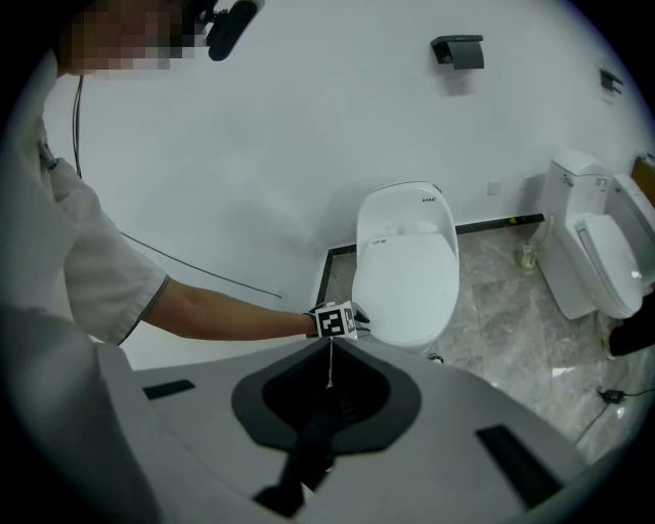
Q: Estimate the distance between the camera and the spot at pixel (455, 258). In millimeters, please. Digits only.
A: 464
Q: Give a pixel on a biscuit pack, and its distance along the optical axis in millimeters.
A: not in the image
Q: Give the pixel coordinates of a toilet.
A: (402, 210)
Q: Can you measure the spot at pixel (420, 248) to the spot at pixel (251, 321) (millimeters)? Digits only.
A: 590
